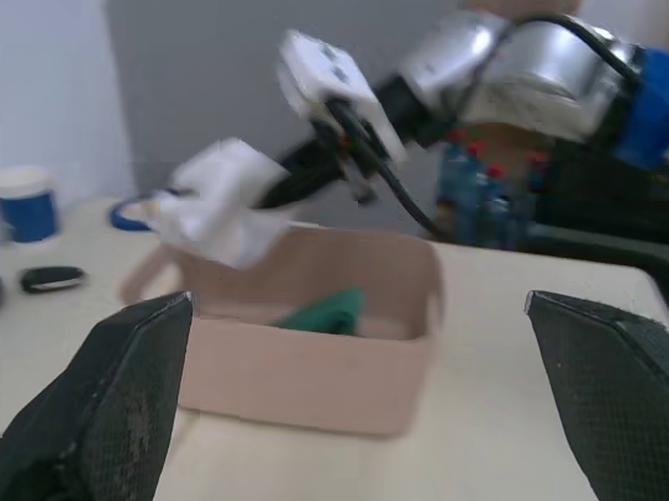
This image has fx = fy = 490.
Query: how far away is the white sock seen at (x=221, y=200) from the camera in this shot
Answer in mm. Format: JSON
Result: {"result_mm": 321}
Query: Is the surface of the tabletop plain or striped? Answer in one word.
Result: Plain
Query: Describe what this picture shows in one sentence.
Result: A robot arm holds a white cloth over an open pinkish-beige bin with a green cloth inside, on a pale table.
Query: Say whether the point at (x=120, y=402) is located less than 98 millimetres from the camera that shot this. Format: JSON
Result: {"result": true}
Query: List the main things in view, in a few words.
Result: Robot arm, white cloth, bin, green cloth, bottles, cup, table
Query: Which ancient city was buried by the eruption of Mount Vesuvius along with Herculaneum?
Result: Pompeii was buried by the eruption in AD 79.
